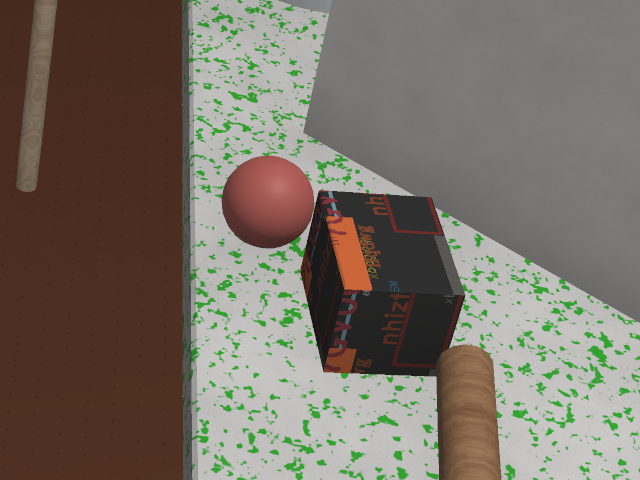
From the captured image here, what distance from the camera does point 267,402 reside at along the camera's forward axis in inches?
27.94

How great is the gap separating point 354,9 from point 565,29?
11.5cm

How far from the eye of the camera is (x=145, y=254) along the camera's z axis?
2227 millimetres

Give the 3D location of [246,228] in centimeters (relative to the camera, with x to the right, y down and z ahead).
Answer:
(-3.3, -0.5, 77.2)

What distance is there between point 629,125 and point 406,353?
0.479ft

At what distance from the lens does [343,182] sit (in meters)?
0.85

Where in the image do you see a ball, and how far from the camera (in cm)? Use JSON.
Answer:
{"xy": [267, 202], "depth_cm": 76.6}

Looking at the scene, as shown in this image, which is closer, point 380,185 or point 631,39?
point 631,39

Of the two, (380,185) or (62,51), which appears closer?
(380,185)

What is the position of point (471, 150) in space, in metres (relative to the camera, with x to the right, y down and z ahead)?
(0.073, -0.043, 0.821)

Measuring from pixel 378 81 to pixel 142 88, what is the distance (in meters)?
1.74

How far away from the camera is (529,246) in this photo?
824 mm

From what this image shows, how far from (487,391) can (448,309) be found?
39 millimetres

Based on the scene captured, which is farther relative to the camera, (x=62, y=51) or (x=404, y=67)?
(x=62, y=51)

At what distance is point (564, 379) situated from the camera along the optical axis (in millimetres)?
759

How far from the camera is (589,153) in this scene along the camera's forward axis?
0.78 metres

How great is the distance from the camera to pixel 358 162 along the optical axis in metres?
0.87

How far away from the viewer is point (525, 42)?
779 millimetres
